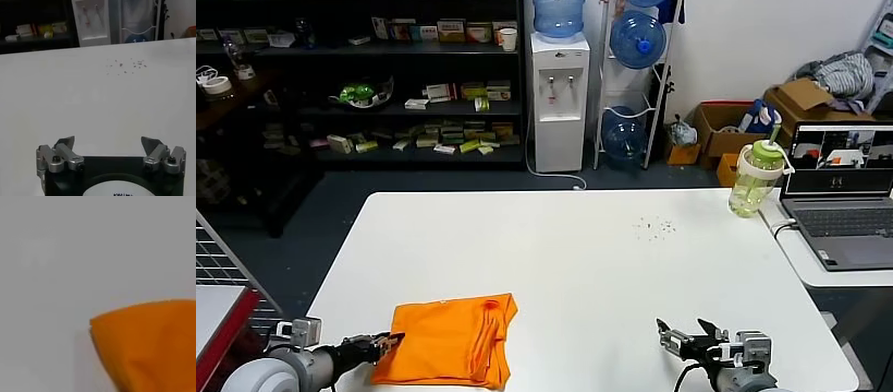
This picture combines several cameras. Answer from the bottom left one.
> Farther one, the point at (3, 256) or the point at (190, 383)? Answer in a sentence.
Depth comparison of the point at (3, 256) and the point at (190, 383): the farther is the point at (3, 256).
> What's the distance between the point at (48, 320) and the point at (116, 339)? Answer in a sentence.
The distance separating the point at (48, 320) and the point at (116, 339) is roughly 5.0 cm.
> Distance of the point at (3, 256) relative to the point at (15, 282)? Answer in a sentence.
The distance separating the point at (15, 282) and the point at (3, 256) is roughly 2.9 cm.
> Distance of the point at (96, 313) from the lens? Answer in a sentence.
From where the picture was taken, the point at (96, 313) is about 27.2 cm away.
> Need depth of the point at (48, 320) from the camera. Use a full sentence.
The distance between the camera and the point at (48, 320) comes out to 26.1 cm.
